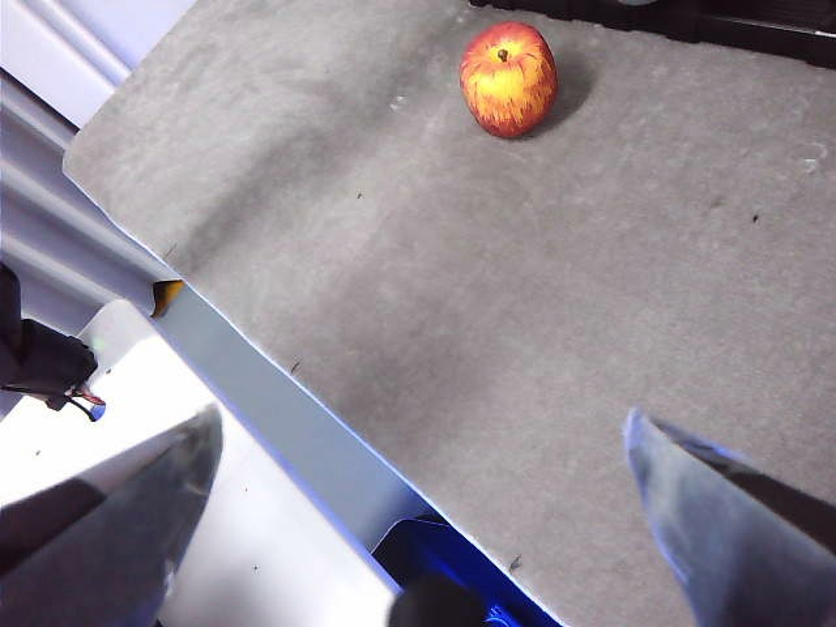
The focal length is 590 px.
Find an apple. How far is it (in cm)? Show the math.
Location: (508, 79)
Edge pixels: (485, 30), (534, 128)
Size in the image = √((534 − 485)² + (128 − 30)²) = 110 px
True size ≈ 7.8 cm
Distance = focal length × true size ÷ size in the image = 590 × 7.8 ÷ 110 = 41.8 cm
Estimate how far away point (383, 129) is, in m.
0.53
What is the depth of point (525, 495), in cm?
33.8
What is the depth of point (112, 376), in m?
0.53
